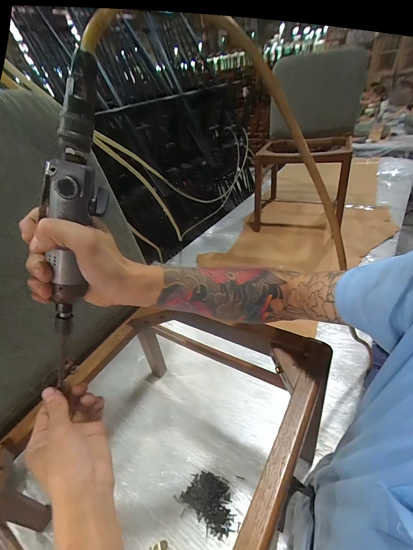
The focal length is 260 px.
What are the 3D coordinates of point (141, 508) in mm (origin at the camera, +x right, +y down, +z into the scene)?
(-149, 536, 607)

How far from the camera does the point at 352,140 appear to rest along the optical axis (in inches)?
85.72

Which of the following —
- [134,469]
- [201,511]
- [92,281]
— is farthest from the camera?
[134,469]

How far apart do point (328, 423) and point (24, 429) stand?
26.79 inches

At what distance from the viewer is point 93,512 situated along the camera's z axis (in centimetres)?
24.1

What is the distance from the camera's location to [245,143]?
2181 mm

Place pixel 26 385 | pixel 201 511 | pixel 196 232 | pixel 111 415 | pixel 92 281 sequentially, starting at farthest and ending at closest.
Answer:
pixel 196 232, pixel 111 415, pixel 201 511, pixel 26 385, pixel 92 281

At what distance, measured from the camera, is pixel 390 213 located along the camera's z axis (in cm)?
149.3

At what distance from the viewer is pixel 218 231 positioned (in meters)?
1.624

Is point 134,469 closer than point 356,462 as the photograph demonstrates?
No

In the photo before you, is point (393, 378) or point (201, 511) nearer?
point (393, 378)

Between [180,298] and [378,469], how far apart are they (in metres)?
0.252

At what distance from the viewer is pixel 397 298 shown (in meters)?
0.254

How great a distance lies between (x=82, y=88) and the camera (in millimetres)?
217

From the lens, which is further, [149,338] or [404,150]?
[404,150]

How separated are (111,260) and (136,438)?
65.4cm

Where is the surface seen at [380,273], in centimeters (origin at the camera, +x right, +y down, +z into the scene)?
(18.0, -0.2, 27.3)

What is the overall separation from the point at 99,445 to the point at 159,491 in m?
0.451

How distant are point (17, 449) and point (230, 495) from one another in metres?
0.467

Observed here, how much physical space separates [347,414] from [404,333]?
1.892ft

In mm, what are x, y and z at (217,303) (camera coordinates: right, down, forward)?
(14, 36, 333)

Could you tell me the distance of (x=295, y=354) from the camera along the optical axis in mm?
395

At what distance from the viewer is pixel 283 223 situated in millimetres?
1572
